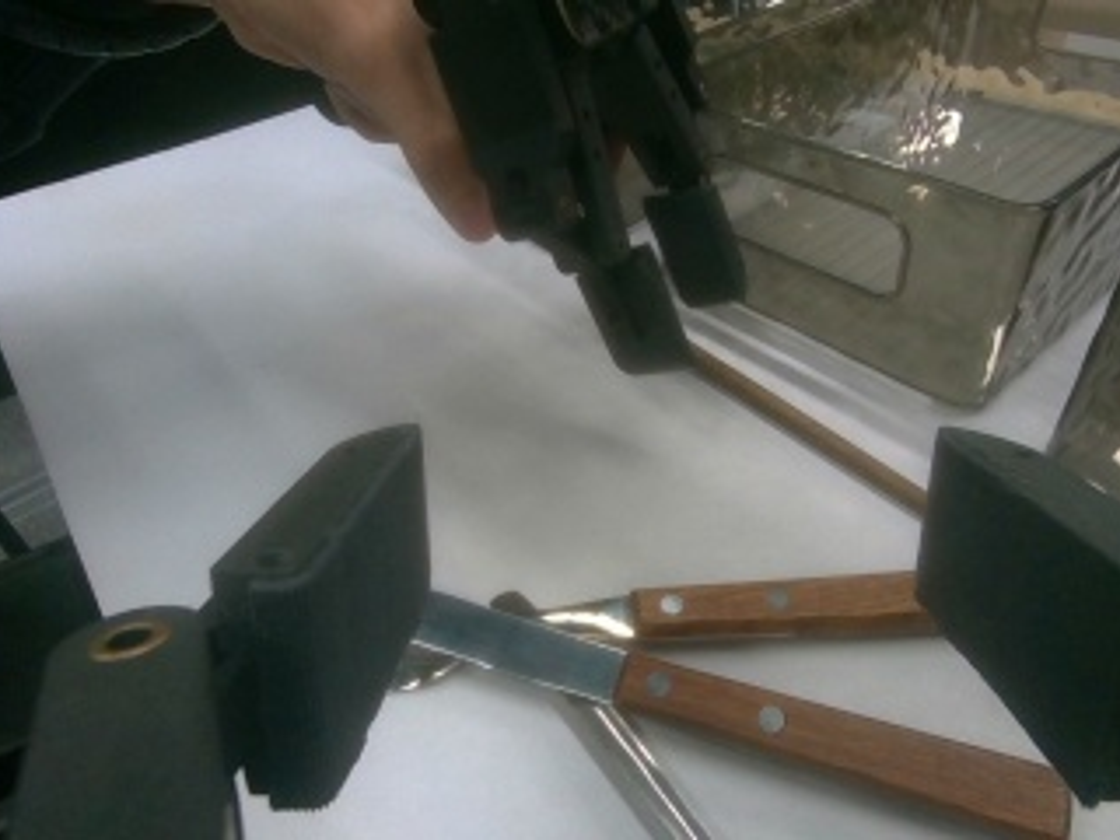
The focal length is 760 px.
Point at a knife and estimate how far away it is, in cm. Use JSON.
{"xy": [985, 785], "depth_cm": 15.7}
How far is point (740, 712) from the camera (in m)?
0.172
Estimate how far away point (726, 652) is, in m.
0.198
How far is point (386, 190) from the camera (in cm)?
41.9
